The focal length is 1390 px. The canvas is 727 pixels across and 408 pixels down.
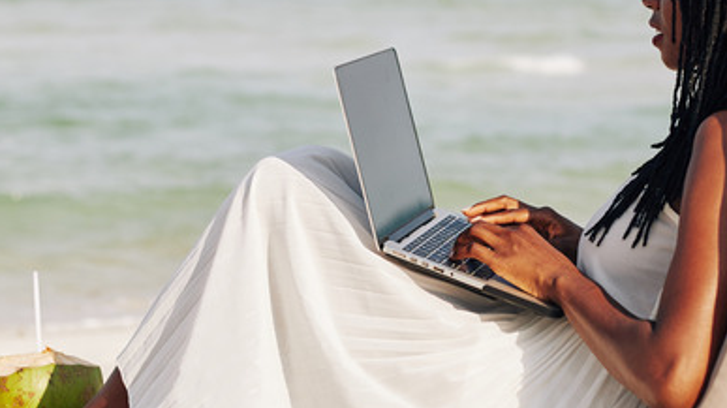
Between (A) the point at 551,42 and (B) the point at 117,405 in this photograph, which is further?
(A) the point at 551,42

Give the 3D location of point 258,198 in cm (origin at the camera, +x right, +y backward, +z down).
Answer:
(-20, -264, -1)

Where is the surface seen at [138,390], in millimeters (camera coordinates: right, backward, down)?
(-438, -2669, 361)

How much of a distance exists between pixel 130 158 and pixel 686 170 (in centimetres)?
1038

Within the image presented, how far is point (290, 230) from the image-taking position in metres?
2.62

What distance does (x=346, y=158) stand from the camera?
9.68ft

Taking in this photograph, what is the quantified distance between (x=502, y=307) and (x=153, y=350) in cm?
70

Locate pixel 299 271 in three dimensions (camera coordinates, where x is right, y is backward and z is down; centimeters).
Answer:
(-12, -260, 13)

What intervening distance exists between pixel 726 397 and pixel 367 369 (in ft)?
2.23

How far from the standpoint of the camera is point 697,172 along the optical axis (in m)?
2.36

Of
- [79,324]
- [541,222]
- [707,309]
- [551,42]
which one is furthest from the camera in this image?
[551,42]

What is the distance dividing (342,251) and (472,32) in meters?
20.0

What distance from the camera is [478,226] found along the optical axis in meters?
2.68

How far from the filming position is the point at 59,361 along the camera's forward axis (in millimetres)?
3055

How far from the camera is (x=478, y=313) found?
2744 mm

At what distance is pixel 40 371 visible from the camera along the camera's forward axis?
3.01m

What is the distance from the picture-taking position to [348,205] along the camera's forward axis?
275cm

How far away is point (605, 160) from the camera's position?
514 inches

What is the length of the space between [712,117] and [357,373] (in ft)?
2.57

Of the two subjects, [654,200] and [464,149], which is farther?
[464,149]

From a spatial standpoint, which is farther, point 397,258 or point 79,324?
point 79,324

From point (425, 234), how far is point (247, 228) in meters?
0.43

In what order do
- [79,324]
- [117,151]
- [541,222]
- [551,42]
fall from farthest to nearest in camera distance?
[551,42]
[117,151]
[79,324]
[541,222]
